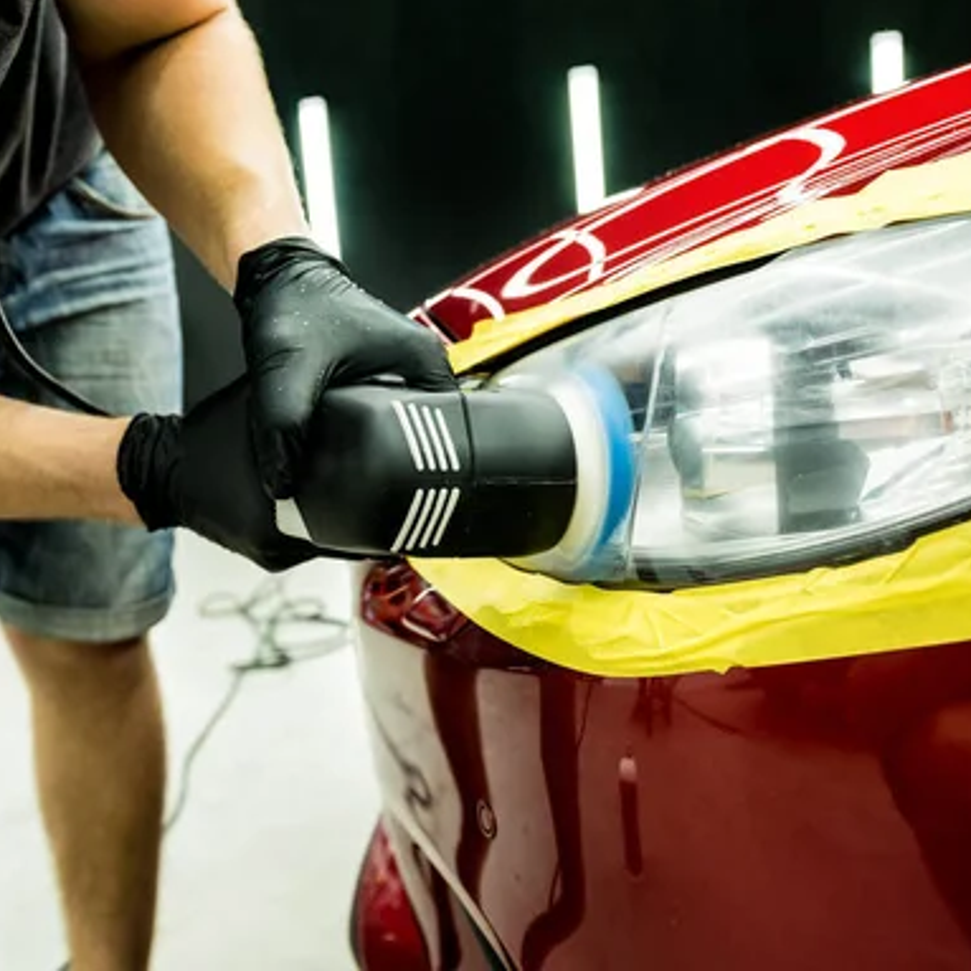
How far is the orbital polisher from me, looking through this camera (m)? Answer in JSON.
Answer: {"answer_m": 1.23}
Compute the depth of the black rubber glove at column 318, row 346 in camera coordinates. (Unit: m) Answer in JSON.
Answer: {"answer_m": 1.34}
